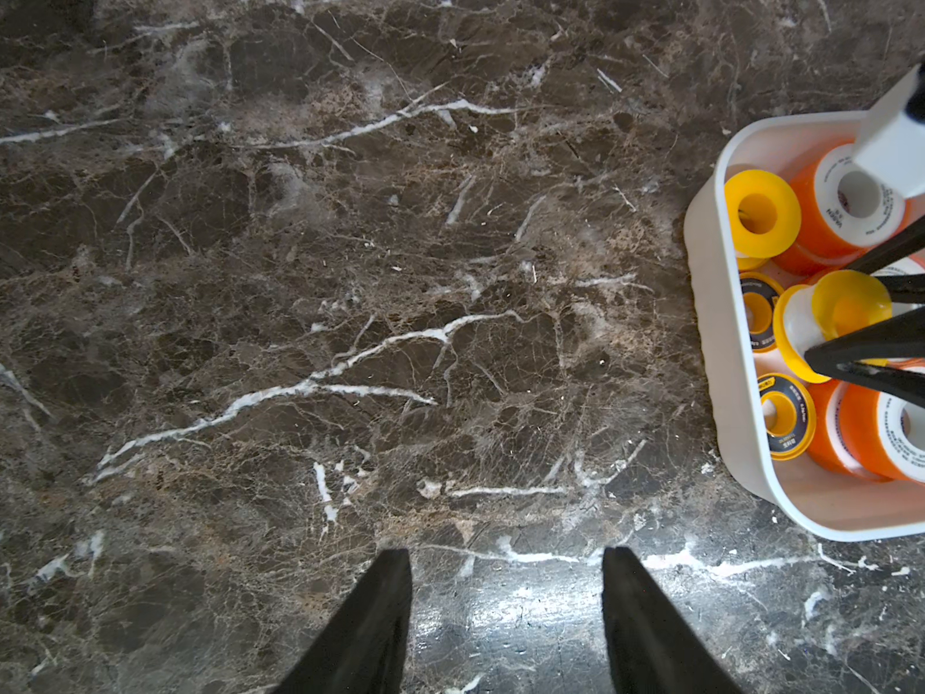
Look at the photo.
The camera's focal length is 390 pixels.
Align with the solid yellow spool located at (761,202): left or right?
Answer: right
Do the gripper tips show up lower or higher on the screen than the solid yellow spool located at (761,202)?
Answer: lower
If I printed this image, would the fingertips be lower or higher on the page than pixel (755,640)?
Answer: higher
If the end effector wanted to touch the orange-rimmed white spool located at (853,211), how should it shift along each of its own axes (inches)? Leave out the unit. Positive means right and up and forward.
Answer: 10.0, 1.6, 9.1
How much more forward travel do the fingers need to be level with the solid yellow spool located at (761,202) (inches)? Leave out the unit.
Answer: 8.8
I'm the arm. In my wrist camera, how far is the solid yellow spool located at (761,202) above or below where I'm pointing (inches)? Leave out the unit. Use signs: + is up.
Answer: 1.9
